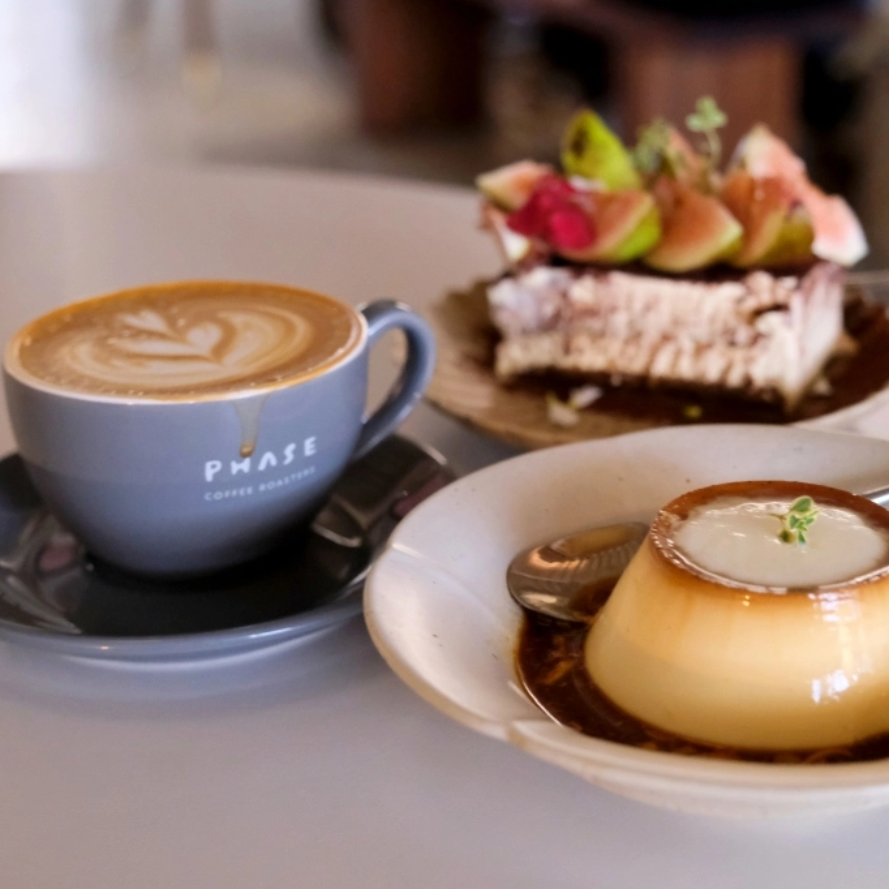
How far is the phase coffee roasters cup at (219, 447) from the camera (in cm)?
45.6
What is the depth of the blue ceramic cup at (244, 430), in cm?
45.6
